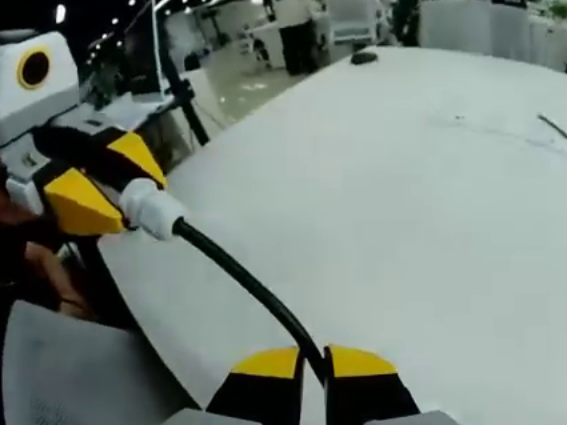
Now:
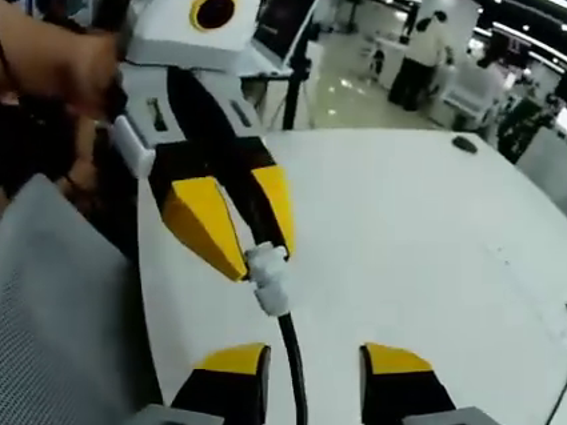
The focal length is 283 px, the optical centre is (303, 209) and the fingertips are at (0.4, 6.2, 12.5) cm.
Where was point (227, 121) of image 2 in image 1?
[82, 132]
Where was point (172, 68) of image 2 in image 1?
[34, 129]
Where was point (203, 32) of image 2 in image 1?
[37, 88]
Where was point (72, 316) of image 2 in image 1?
[101, 399]
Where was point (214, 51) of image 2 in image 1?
[55, 96]
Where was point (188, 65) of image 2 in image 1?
[44, 120]
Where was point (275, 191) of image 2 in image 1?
[131, 148]
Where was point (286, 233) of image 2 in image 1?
[152, 171]
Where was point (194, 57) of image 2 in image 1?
[43, 110]
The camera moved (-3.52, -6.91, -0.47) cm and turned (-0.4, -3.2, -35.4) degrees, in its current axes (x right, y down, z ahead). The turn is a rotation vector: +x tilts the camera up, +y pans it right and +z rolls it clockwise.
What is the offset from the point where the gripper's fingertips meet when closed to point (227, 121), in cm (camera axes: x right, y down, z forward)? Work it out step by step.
Same point in image 1: (82, 132)
Lens distortion: too large to triangulate
Estimated depth: about 15.2 cm
Right of the camera: about -4.3 cm
Down from the camera: about -5.0 cm
Offset = (right, down, depth) - fingertips = (-4.3, -5.0, 15.2) - (0.4, 6.2, 12.5) = (-4.7, -11.2, 2.7) cm
Between the fingers? no
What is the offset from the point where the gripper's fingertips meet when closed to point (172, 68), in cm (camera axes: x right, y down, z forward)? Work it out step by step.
Same point in image 1: (34, 129)
Lens distortion: too large to triangulate
Estimated depth: about 14.7 cm
Right of the camera: about -8.1 cm
Down from the camera: about -8.8 cm
Offset = (right, down, depth) - fingertips = (-8.1, -8.8, 14.7) - (0.4, 6.2, 12.5) = (-8.5, -15.0, 2.2) cm
Between the fingers? no
